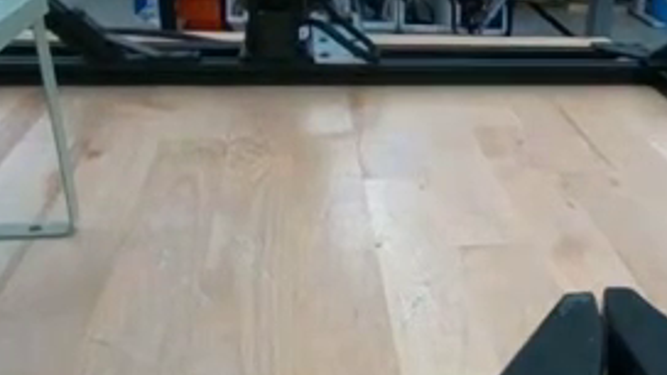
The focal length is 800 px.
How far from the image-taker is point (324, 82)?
769 millimetres

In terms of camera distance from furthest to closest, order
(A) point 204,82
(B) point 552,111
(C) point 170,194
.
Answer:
1. (A) point 204,82
2. (B) point 552,111
3. (C) point 170,194

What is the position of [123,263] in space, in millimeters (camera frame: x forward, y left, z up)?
(471, 110, -42)

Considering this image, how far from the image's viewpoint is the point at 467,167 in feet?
1.91

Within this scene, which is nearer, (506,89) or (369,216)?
(369,216)

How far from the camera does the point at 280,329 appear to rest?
40.3 centimetres

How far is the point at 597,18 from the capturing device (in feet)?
8.86

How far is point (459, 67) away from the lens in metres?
0.77

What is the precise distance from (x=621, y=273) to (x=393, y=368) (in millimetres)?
153

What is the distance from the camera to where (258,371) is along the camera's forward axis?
1.227 ft

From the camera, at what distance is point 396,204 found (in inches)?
20.80

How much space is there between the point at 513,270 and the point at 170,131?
12.82 inches

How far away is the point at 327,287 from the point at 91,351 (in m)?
0.12

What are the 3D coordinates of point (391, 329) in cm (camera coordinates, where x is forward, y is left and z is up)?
(39.7, -3.0, -7.0)

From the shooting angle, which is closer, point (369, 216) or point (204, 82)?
point (369, 216)

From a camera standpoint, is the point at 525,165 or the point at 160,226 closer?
the point at 160,226

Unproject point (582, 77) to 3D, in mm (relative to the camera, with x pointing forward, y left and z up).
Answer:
(771, -250, 112)

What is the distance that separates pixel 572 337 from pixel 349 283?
35.7 centimetres

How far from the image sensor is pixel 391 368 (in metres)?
0.37

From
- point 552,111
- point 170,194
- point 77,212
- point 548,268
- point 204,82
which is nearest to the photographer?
point 548,268

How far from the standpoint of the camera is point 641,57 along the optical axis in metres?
0.78

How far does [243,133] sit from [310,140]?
0.05m

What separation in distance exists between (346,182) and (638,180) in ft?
0.69
